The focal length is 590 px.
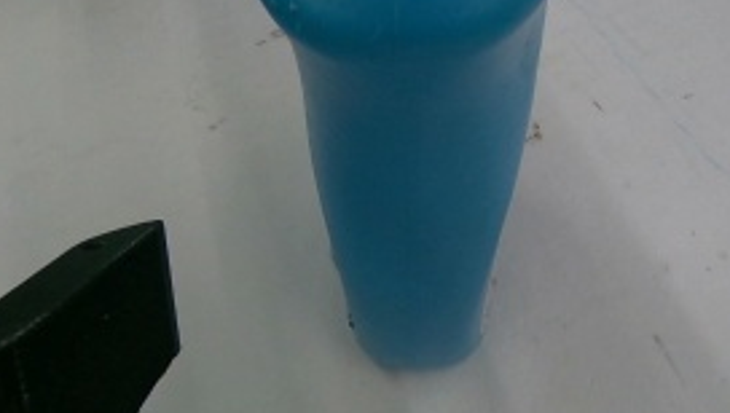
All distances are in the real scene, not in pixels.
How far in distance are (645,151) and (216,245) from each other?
17.1cm

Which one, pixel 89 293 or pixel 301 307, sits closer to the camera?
pixel 89 293

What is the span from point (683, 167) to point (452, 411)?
0.132 metres

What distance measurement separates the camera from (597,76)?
0.250m

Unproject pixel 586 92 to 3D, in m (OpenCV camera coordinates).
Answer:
(0.096, -0.049, 0.245)

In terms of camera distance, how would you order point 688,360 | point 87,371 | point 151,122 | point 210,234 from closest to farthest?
point 87,371 < point 688,360 < point 210,234 < point 151,122

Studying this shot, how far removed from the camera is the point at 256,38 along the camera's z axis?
0.922ft

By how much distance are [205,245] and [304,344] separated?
0.056 meters

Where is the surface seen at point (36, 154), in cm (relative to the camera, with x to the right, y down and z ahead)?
(-13.8, -2.2, 25.5)

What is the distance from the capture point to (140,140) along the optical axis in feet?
0.832

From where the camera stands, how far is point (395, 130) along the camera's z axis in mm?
87

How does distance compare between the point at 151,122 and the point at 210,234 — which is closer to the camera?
the point at 210,234

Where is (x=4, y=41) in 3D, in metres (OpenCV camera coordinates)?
(-0.177, -0.081, 0.297)

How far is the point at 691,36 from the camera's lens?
0.842 ft

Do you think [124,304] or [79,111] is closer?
[124,304]

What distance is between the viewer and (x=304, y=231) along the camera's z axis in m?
0.222

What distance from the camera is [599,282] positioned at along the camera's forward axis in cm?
19.9

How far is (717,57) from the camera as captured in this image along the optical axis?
249mm

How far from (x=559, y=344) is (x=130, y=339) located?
5.73 inches

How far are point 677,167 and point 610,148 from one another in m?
0.026

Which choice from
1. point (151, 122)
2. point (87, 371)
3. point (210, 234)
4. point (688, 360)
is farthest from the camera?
point (151, 122)

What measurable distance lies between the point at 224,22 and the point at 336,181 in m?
0.212

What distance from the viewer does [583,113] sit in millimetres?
239
